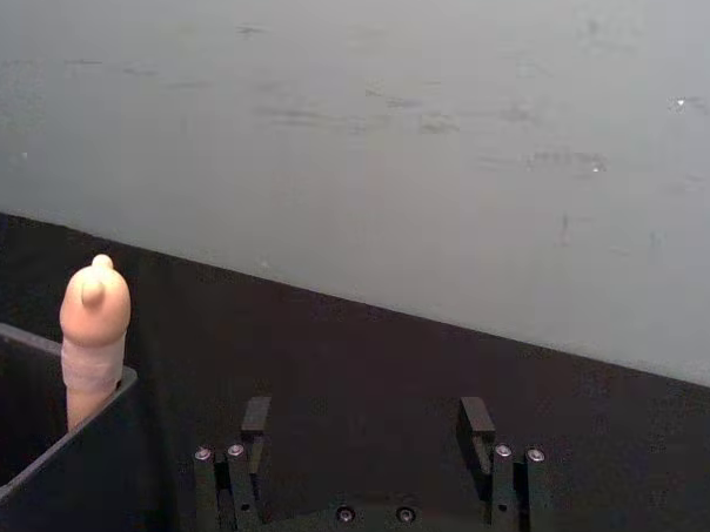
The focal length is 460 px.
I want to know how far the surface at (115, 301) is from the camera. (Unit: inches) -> 4.8 in
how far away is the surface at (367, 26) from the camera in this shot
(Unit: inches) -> 13.4 in
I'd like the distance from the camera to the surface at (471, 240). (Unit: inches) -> 15.3 in
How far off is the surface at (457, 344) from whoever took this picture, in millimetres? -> 384 mm
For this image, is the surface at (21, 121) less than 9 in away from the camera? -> no
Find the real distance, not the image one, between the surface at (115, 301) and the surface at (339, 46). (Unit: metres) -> 0.295 m
